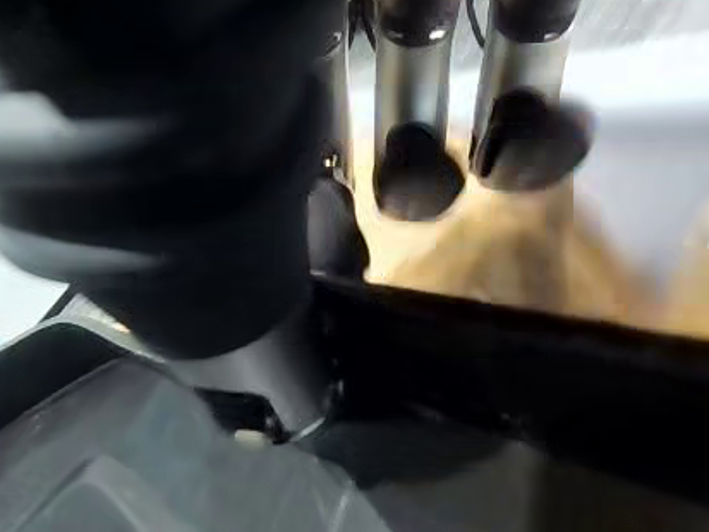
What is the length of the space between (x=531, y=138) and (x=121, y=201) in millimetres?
91

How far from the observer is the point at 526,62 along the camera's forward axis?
10.3cm

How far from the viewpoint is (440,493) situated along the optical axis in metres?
0.098

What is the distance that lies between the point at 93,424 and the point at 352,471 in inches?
4.04

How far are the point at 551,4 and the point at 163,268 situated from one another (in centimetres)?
7.1

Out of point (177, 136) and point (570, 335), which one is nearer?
point (177, 136)

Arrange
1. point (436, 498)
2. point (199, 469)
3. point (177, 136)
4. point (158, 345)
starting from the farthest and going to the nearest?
point (199, 469), point (436, 498), point (158, 345), point (177, 136)

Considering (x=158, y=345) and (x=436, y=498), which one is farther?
(x=436, y=498)

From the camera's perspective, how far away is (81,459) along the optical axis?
0.159 metres

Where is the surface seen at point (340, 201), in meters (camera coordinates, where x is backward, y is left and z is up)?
(-0.103, 0.003, 0.013)

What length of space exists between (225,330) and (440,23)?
7.6 cm

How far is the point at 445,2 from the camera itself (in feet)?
0.316

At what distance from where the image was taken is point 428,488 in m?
0.099

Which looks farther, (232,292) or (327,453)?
(327,453)

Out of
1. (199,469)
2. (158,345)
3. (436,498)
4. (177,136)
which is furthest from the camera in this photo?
(199,469)

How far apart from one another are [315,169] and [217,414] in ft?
0.153

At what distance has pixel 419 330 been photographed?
9.1cm

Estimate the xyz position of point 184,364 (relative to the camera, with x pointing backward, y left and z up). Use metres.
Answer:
(-0.078, 0.025, -0.014)

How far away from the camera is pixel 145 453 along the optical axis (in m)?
0.148

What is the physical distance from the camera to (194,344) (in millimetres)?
74

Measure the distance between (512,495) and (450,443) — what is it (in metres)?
0.014

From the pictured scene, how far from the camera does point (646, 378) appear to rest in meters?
0.079

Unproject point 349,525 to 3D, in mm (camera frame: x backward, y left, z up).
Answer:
(-100, 1, -49)
